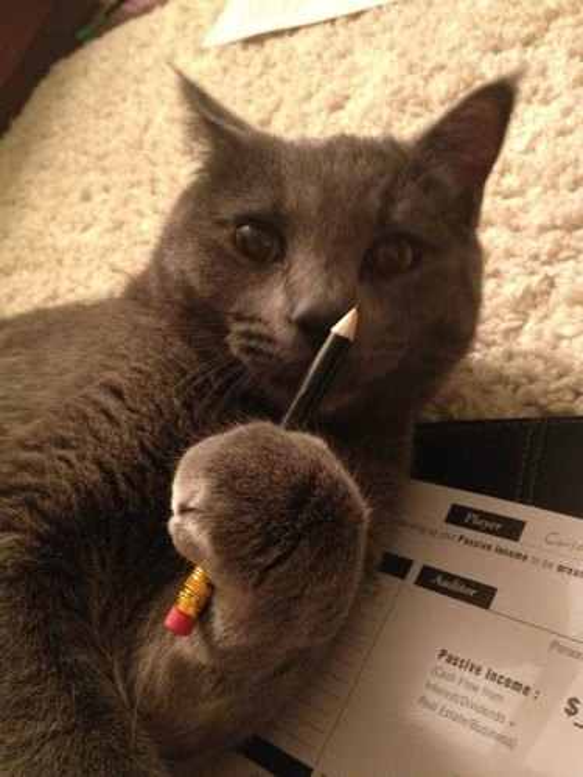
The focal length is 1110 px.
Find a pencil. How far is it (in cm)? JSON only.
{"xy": [289, 420], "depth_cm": 30.1}
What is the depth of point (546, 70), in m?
0.424
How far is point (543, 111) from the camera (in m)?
0.415
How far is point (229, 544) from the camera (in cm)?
26.5
